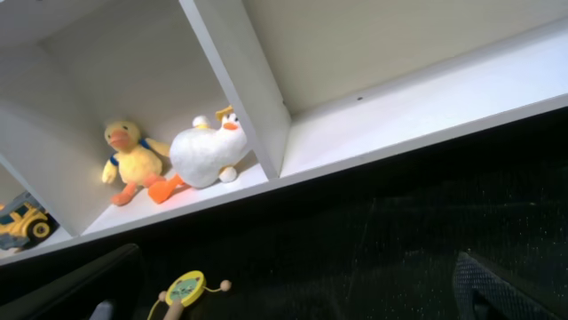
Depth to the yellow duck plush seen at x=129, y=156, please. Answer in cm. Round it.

45 cm

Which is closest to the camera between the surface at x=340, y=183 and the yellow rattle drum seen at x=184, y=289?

the yellow rattle drum seen at x=184, y=289

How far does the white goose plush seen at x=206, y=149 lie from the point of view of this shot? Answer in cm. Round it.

34 cm

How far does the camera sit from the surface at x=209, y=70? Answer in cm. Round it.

43 cm

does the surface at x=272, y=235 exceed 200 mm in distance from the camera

yes

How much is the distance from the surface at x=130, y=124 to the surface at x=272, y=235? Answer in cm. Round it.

29 cm

